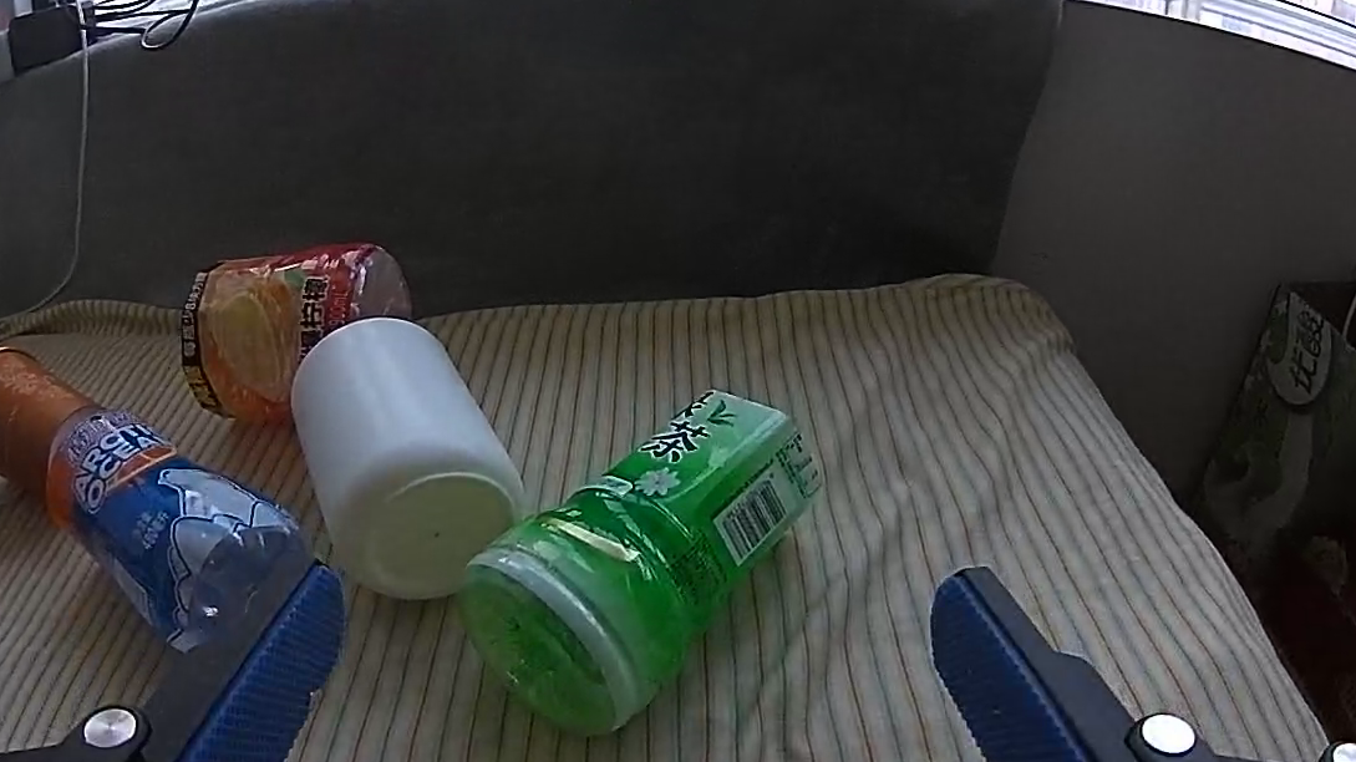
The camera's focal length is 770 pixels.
the white jar distance from viewpoint (cm): 23.4
point-to-point distance the green bottle at (588, 603)–the grey backrest at (650, 120) (cm): 31.0
depth at the grey backrest (cm): 42.5
